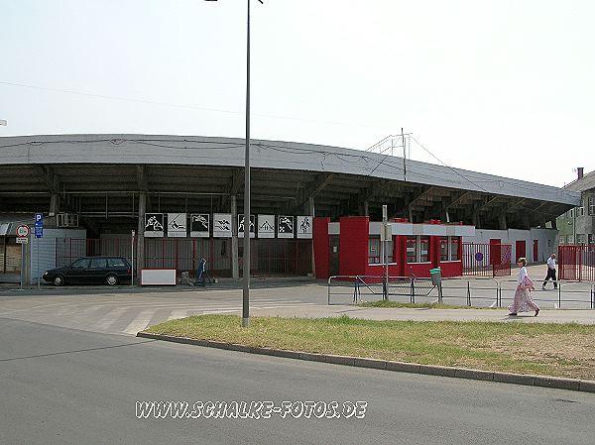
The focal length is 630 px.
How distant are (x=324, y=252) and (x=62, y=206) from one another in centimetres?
1604

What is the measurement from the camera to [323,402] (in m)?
7.91

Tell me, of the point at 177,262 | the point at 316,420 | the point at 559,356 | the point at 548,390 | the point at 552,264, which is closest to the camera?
the point at 316,420

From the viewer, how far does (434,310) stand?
19.9 metres

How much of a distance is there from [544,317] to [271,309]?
29.2 feet

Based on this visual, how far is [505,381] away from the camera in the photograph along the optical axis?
30.8 feet

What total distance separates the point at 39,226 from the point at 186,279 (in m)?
8.17

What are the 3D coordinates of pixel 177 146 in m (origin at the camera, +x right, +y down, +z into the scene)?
(-6.37, -4.04, 33.19)

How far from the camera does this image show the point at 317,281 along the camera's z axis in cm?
3638

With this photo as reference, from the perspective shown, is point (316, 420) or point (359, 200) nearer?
point (316, 420)

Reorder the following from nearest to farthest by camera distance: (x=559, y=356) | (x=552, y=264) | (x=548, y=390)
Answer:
(x=548, y=390) → (x=559, y=356) → (x=552, y=264)

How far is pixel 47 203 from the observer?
40156mm

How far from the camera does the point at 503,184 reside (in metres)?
51.9

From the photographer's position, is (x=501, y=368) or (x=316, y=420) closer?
(x=316, y=420)

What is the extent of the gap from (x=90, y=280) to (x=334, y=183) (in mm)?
16434

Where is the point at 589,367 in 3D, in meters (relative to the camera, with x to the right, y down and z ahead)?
(4.47, 2.22, 9.61)

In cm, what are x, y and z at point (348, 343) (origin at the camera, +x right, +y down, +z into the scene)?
(102, 241, 1250)

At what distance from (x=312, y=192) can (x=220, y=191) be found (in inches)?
224

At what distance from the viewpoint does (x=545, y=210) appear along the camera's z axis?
6488 cm

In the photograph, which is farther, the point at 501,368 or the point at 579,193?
the point at 579,193

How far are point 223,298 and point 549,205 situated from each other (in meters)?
47.4

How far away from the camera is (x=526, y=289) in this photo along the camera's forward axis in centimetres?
1759

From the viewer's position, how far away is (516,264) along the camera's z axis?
192 ft
